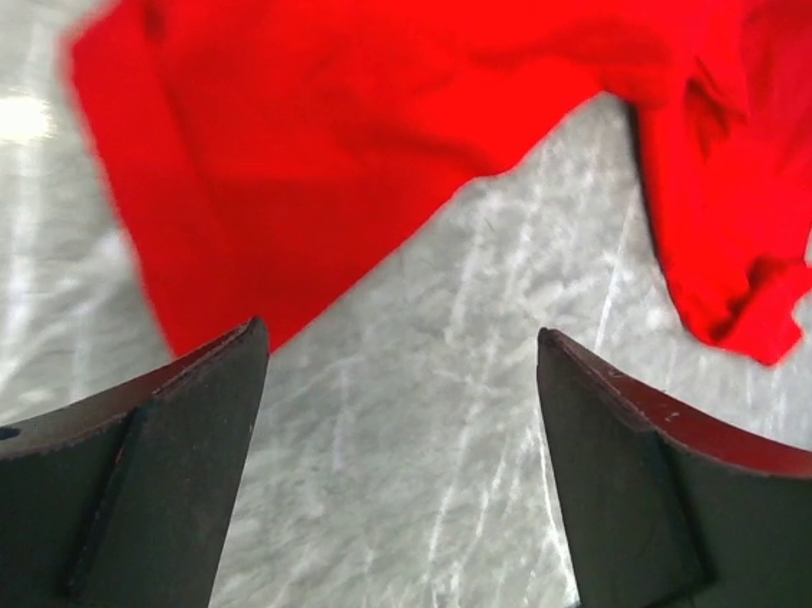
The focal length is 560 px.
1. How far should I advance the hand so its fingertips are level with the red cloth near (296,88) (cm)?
Approx. 11 cm.
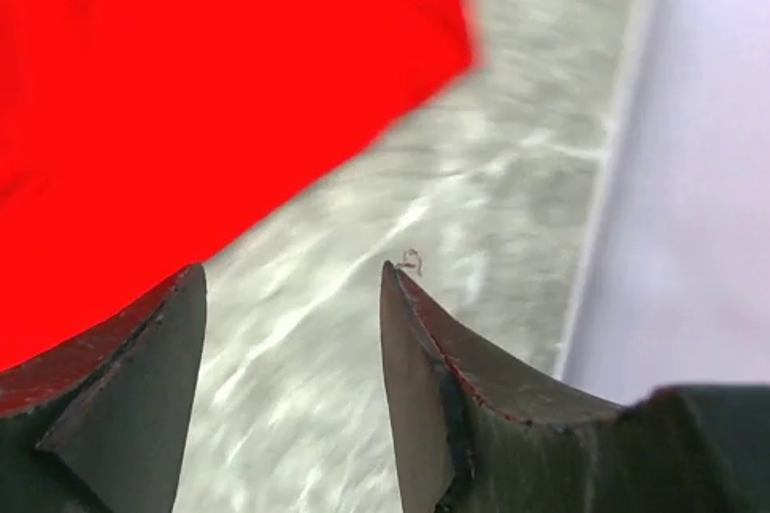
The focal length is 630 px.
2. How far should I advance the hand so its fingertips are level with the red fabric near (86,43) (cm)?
Approx. 16 cm.
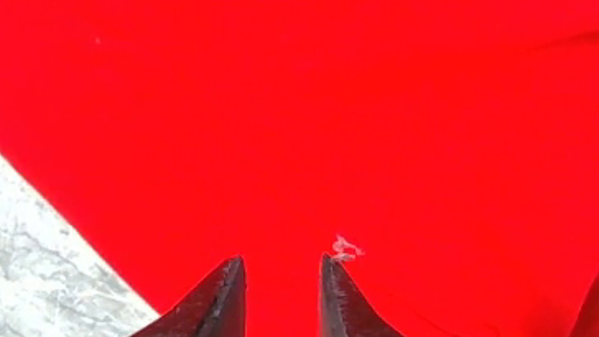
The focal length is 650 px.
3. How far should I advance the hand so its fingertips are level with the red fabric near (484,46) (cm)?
Approx. 9 cm.
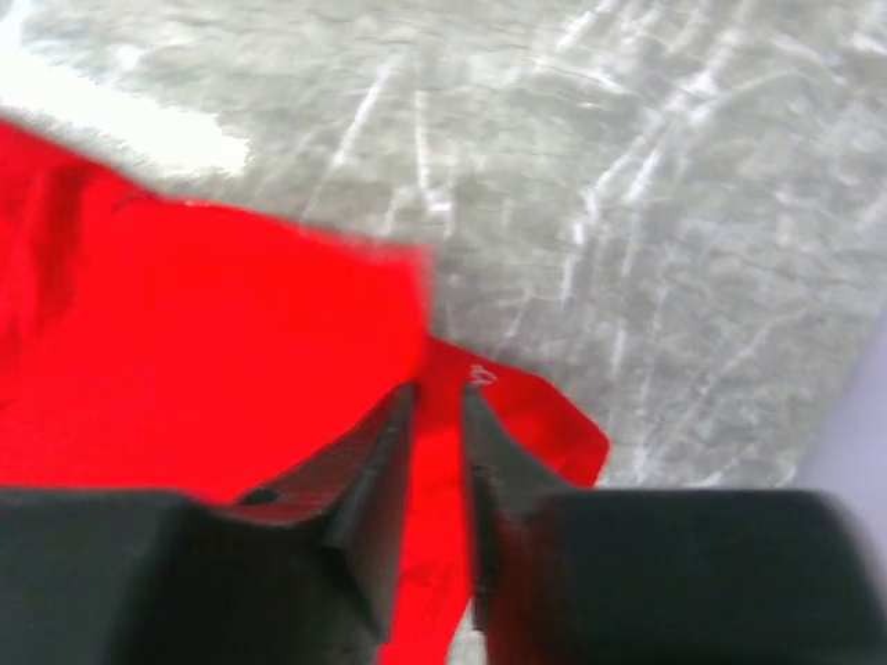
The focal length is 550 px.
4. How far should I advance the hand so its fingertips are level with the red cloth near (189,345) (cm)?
Approx. 4 cm.
